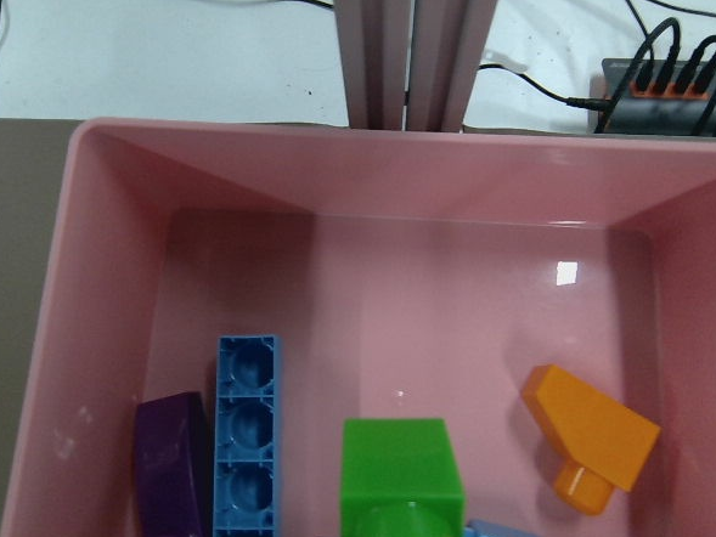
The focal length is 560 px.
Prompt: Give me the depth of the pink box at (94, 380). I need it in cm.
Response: 28.4 cm

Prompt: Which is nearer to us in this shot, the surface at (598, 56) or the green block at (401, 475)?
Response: The green block at (401, 475)

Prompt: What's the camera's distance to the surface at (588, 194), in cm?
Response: 30.5 cm

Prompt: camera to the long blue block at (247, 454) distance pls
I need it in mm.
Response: 297 mm

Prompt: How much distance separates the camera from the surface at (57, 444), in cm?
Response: 25.7 cm

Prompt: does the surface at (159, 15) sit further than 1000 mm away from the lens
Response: No

